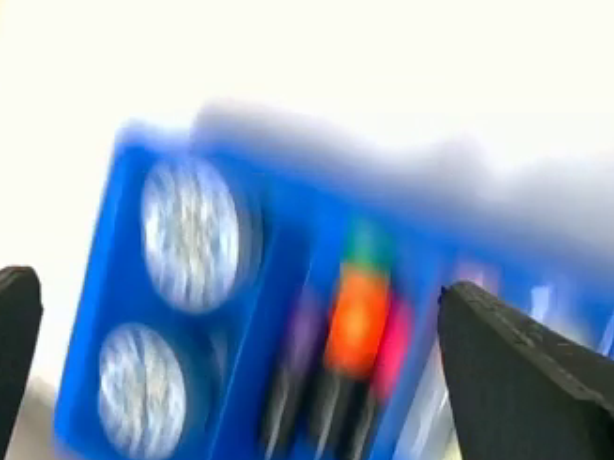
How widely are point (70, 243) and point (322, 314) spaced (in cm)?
20.2

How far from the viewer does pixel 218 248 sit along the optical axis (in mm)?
371

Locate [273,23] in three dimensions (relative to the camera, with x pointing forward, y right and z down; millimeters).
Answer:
(427, -20, -121)

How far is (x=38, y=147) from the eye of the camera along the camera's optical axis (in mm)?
512

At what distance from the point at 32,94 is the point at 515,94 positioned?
12.94 inches

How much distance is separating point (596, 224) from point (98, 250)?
0.254m

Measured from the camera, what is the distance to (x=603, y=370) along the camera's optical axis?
10.0 cm

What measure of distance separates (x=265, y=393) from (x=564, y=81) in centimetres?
23.5

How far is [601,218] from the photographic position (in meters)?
0.366

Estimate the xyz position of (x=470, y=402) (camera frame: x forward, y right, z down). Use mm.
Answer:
(130, 28, 30)

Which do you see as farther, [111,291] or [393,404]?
[111,291]

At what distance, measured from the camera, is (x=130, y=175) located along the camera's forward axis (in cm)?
37.9

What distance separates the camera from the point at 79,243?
1.656 feet

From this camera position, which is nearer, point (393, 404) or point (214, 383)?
point (393, 404)

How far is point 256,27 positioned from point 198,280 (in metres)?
0.157

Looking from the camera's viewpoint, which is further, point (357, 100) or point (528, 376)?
point (357, 100)

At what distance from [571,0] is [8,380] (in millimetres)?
323

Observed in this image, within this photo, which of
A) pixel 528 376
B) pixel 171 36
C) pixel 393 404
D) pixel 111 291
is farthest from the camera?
pixel 171 36

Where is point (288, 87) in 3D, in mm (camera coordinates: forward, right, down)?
(427, -11, -83)

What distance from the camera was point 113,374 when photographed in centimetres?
40.8

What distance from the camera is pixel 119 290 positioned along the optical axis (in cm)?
40.5

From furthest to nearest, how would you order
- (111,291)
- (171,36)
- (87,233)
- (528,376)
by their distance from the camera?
(87,233) → (171,36) → (111,291) → (528,376)

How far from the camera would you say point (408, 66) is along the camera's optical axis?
397mm
